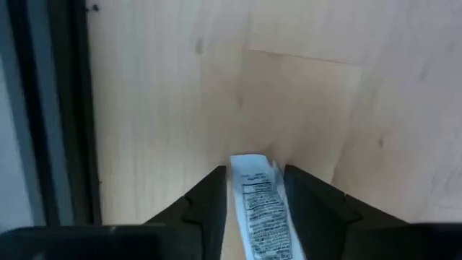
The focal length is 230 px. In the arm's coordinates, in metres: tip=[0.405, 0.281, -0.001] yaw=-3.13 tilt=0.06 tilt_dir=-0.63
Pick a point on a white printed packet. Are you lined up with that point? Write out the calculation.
White printed packet: pixel (257, 206)
Going straight down, the gripper lands at: (254, 173)
Gap right in the image ≈ 0.001 m
Gap up in the image ≈ -0.009 m
Image right, in the arm's axes = (cos(yaw), sin(yaw)) = (cos(-3.13), sin(-3.13)) = (-1.000, -0.012)
Image up, in the arm's axes = (-sin(yaw), cos(yaw)) = (0.012, -1.000)
Move = gap right × image right + gap up × image up = 0.001 × (-1.000, -0.012) + (-0.009) × (0.012, -1.000) = (-0.001, 0.009) m
Goal = tip + move = (0.405, 0.281) + (-0.001, 0.009) = (0.404, 0.290) m
Distance to move = √((-0.001)² + 0.009²) = 0.009 m
Lined up (within 0.02 m)? 0.009 < 0.02, so yes
